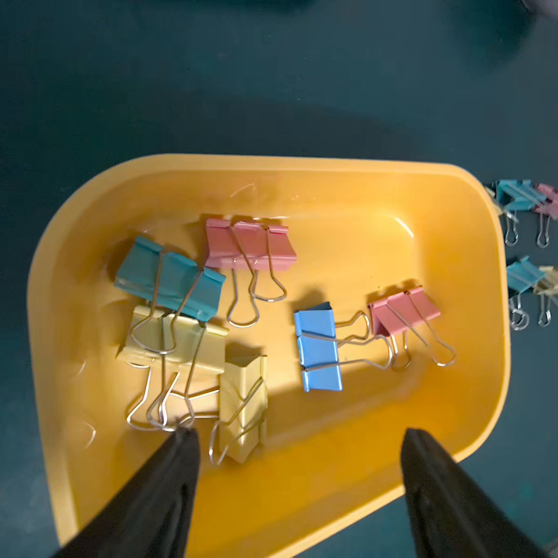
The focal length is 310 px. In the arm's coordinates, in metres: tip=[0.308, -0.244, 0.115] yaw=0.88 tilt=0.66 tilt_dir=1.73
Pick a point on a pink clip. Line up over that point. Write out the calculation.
Pink clip: pixel (251, 244)
Where the gripper would land: (231, 369)
Offset right in the image ≈ 0.011 m
Offset up in the image ≈ 0.065 m
Image right, in the arm's axes = (cos(yaw), sin(yaw)) = (cos(0.88), sin(0.88)) = (0.637, 0.771)
Image up, in the arm's axes = (-sin(yaw), cos(yaw)) = (-0.771, 0.637)
Move = offset right · image right + offset up · image up = 0.011 · (0.637, 0.771) + 0.065 · (-0.771, 0.637) = (-0.043, 0.050) m
New position = tip + move = (0.308, -0.244) + (-0.043, 0.050) = (0.265, -0.194) m
Length of the move = √((-0.043)² + 0.050²) = 0.066 m
Lined up before the move (within 0.02 m)? 0.066 ≥ 0.02, so no
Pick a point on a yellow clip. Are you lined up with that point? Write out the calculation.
Yellow clip: pixel (242, 405)
Where the gripper would land: (231, 369)
Offset right in the image ≈ 0.005 m
Offset up in the image ≈ -0.018 m
Image right, in the arm's axes = (cos(yaw), sin(yaw)) = (cos(0.88), sin(0.88)) = (0.637, 0.771)
Image up, in the arm's axes = (-sin(yaw), cos(yaw)) = (-0.771, 0.637)
Move = offset right · image right + offset up · image up = 0.005 · (0.637, 0.771) + (-0.018) · (-0.771, 0.637) = (0.017, -0.008) m
New position = tip + move = (0.308, -0.244) + (0.017, -0.008) = (0.325, -0.252) m
Length of the move = √(0.017² + (-0.008)²) = 0.019 m
Lined up (within 0.02 m)? 0.019 < 0.02, so yes
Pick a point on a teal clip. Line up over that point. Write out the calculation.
Teal clip: pixel (168, 283)
Where the gripper would land: (231, 369)
Offset right in the image ≈ -0.033 m
Offset up in the image ≈ 0.046 m
Image right, in the arm's axes = (cos(yaw), sin(yaw)) = (cos(0.88), sin(0.88)) = (0.637, 0.771)
Image up, in the arm's axes = (-sin(yaw), cos(yaw)) = (-0.771, 0.637)
Move = offset right · image right + offset up · image up = -0.033 · (0.637, 0.771) + 0.046 · (-0.771, 0.637) = (-0.056, 0.004) m
New position = tip + move = (0.308, -0.244) + (-0.056, 0.004) = (0.252, -0.240) m
Length of the move = √((-0.056)² + 0.004²) = 0.056 m
Lined up before the move (within 0.02 m)? 0.056 ≥ 0.02, so no
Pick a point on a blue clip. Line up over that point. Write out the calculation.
Blue clip: pixel (317, 351)
Where the gripper would land: (231, 369)
Offset right in the image ≈ 0.055 m
Offset up in the image ≈ 0.004 m
Image right, in the arm's axes = (cos(yaw), sin(yaw)) = (cos(0.88), sin(0.88)) = (0.637, 0.771)
Image up, in the arm's axes = (-sin(yaw), cos(yaw)) = (-0.771, 0.637)
Move = offset right · image right + offset up · image up = 0.055 · (0.637, 0.771) + 0.004 · (-0.771, 0.637) = (0.032, 0.045) m
New position = tip + move = (0.308, -0.244) + (0.032, 0.045) = (0.340, -0.199) m
Length of the move = √(0.032² + 0.045²) = 0.055 m
Lined up before the move (within 0.02 m)? 0.055 ≥ 0.02, so no
